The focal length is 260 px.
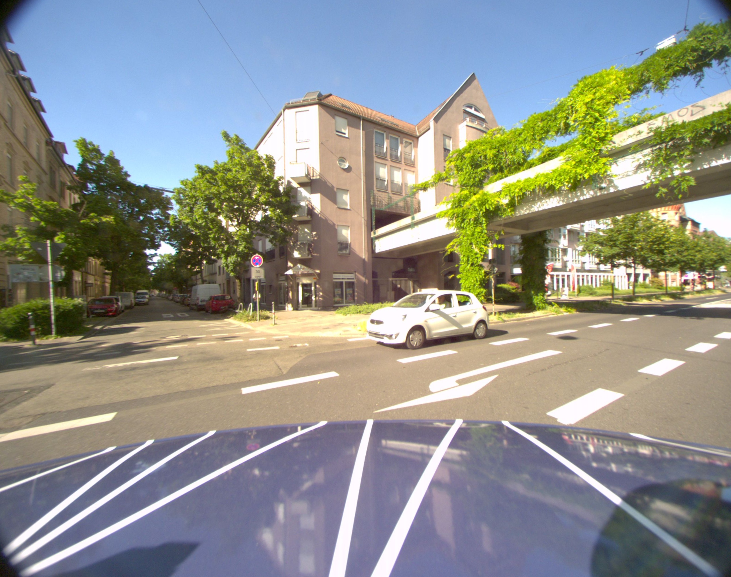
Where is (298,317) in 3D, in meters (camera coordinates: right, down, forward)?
(-3.89, 1.68, 15.24)

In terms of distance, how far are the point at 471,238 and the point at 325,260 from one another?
35.1 ft

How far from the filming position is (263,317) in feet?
45.0

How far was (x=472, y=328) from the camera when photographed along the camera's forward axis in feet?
24.2

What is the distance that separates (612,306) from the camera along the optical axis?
19.1 m

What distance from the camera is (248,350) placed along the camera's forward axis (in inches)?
296

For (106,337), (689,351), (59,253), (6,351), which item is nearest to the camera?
(689,351)

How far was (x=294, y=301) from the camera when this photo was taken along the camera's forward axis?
1968 centimetres

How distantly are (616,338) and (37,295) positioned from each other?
36117mm

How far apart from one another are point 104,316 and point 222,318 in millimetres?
9340

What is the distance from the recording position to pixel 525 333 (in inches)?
389

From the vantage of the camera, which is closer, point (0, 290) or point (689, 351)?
point (689, 351)

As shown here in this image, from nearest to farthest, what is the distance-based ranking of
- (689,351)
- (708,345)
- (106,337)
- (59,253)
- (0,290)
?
(689,351)
(708,345)
(59,253)
(106,337)
(0,290)

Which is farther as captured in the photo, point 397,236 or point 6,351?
point 397,236

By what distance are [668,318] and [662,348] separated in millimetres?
9722

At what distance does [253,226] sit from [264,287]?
485 inches

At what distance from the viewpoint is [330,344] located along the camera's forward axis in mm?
8125

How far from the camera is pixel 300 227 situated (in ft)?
64.3

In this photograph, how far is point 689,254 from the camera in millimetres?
27907

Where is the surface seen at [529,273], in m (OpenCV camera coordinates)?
(9.56, -0.87, 15.18)

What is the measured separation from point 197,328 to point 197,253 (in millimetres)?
19542

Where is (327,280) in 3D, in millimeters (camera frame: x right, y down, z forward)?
(-2820, -612, 19396)

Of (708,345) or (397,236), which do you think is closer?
(708,345)
